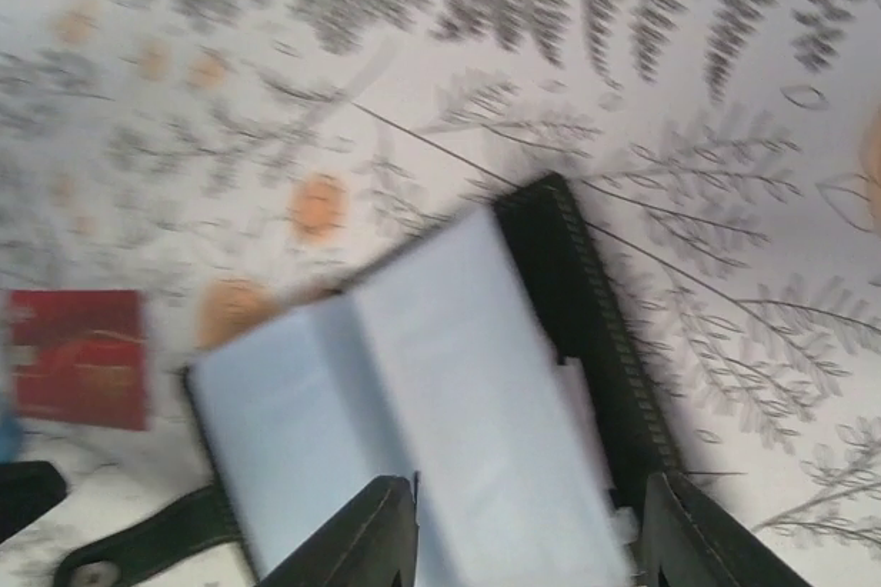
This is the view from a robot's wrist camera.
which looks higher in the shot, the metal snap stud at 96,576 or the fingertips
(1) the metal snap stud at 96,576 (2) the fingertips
2
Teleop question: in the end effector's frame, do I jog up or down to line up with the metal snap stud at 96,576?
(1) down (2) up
1
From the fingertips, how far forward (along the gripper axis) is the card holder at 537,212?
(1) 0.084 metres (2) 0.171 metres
1
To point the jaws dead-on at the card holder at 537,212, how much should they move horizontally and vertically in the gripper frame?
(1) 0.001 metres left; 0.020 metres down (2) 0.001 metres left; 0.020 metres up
2
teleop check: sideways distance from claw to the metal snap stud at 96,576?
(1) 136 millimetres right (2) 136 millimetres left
2
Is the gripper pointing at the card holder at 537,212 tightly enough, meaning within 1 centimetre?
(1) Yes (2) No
2
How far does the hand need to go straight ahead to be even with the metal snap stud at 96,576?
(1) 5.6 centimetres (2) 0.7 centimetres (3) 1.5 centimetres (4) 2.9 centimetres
1
